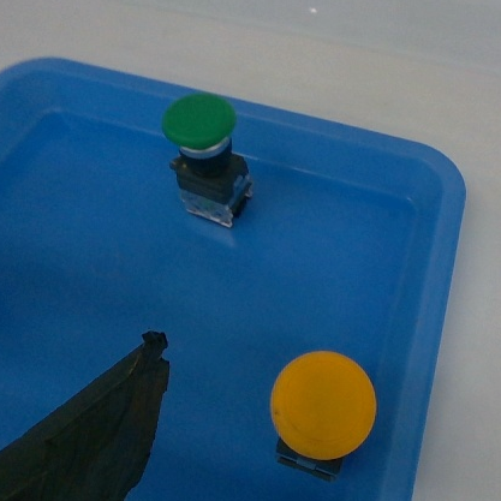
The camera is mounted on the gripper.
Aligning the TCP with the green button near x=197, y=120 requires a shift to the left.
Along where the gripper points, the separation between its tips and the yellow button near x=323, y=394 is 4.9 centimeters.
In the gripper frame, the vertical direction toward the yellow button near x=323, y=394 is down.
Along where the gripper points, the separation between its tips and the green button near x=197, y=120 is 16.9 centimeters.
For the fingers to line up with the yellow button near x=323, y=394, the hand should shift 0.9 centimeters to the left.
